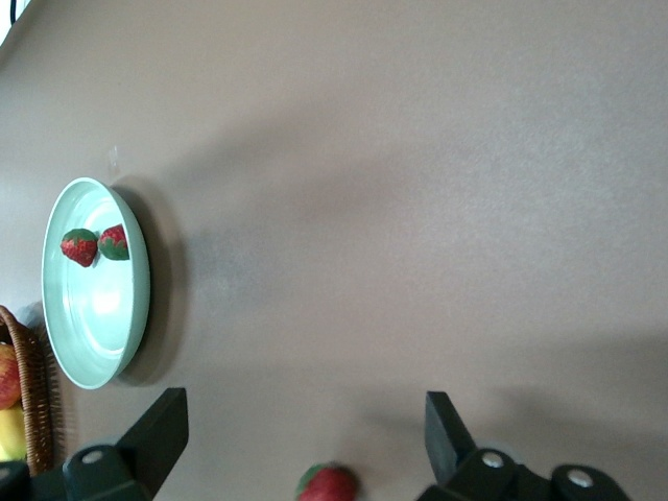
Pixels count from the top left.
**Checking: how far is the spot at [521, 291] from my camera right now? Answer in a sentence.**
The camera is 17.8cm from the spot at [521, 291].

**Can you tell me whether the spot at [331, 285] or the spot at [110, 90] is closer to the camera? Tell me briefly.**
The spot at [331, 285], by the look of it.

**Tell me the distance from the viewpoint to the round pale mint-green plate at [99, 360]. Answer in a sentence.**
Its depth is about 38.6cm.

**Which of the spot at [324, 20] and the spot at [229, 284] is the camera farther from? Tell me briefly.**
Probably the spot at [229, 284].

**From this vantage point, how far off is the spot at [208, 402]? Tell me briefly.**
About 31.1cm from the camera.

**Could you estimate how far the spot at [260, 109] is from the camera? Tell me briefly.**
27.4cm.

